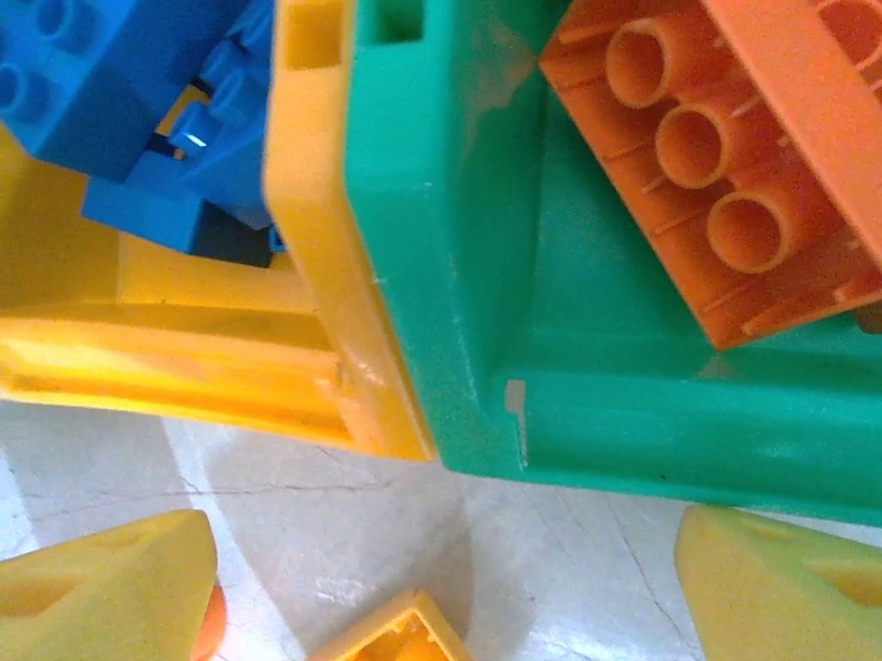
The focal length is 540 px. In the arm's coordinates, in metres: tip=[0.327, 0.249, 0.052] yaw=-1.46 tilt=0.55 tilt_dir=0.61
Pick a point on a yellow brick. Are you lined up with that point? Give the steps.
Yellow brick: at (393, 636)
Spot straight below the gripper: (489, 479)
Gap right in the image: about -0.019 m
Gap up in the image: about -0.032 m
Image right, in the arm's axes = (cos(yaw), sin(yaw)) = (cos(-1.46), sin(-1.46)) = (0.111, -0.994)
Image up, in the arm's axes = (-sin(yaw), cos(yaw)) = (0.994, 0.111)
Move = gap right * image right + gap up * image up = -0.019 * (0.111, -0.994) + (-0.032) * (0.994, 0.111) = (-0.034, 0.015) m
Goal = tip + move = (0.327, 0.249) + (-0.034, 0.015) = (0.293, 0.264) m
Distance to move = sqrt((-0.034)^2 + 0.015^2) = 0.037 m
Lined up (within 0.02 m)? 0.037 >= 0.02, so no
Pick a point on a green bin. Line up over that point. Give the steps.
Green bin: at (620, 427)
Spot straight below the gripper: (489, 479)
Gap right in the image: about 0.029 m
Gap up in the image: about 0.020 m
Image right, in the arm's axes = (cos(yaw), sin(yaw)) = (cos(-1.46), sin(-1.46)) = (0.111, -0.994)
Image up, in the arm's axes = (-sin(yaw), cos(yaw)) = (0.994, 0.111)
Move = gap right * image right + gap up * image up = 0.029 * (0.111, -0.994) + 0.020 * (0.994, 0.111) = (0.023, -0.027) m
Goal = tip + move = (0.327, 0.249) + (0.023, -0.027) = (0.350, 0.222) m
Distance to move = sqrt(0.023^2 + (-0.027)^2) = 0.035 m
Already lined up (within 0.02 m)? 0.035 >= 0.02, so no
